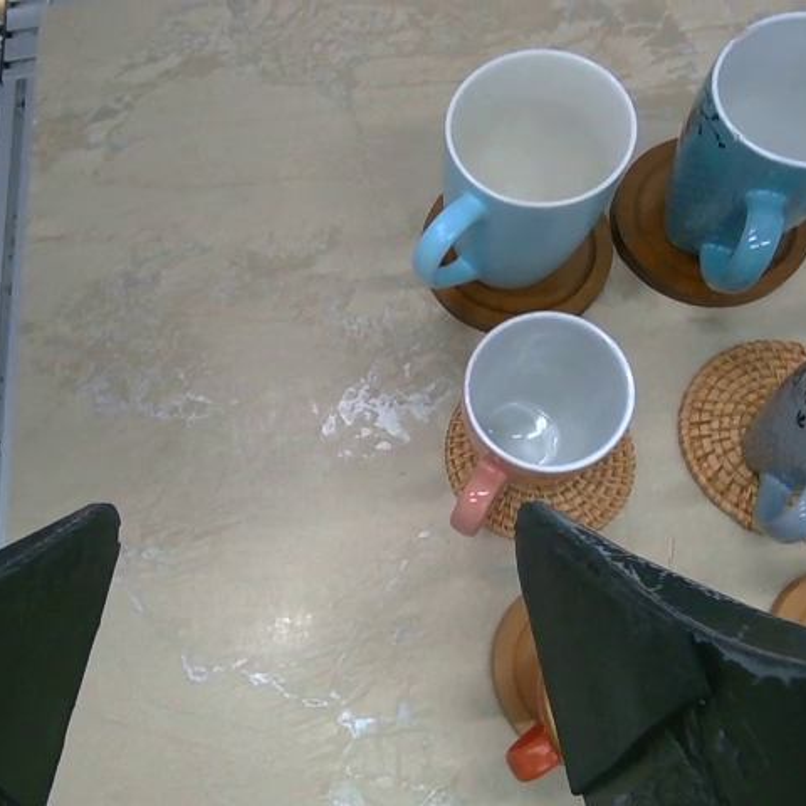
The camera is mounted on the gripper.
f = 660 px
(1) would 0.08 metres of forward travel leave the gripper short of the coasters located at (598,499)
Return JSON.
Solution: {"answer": true}
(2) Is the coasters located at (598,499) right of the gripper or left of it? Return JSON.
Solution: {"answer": "right"}
